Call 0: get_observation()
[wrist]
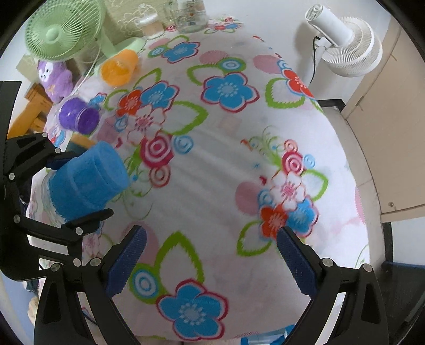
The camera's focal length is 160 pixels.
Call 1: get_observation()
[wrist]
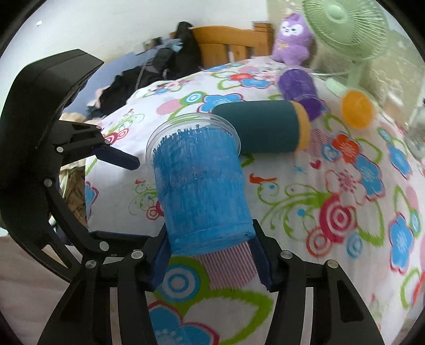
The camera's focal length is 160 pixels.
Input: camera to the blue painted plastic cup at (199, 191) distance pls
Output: 8.5 cm
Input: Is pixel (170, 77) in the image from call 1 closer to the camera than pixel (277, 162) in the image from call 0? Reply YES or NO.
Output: NO
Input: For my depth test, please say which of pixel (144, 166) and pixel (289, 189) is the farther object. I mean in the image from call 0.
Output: pixel (144, 166)
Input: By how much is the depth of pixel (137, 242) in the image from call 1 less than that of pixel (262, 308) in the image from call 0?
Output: 2.3 cm
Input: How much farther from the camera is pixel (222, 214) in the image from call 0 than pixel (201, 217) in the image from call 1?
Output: 8.9 cm
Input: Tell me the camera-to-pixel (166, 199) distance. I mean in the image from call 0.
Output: 18.2 cm
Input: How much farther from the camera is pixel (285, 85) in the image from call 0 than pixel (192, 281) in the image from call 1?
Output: 7.3 cm
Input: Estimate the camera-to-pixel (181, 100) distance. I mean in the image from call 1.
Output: 30.8 cm
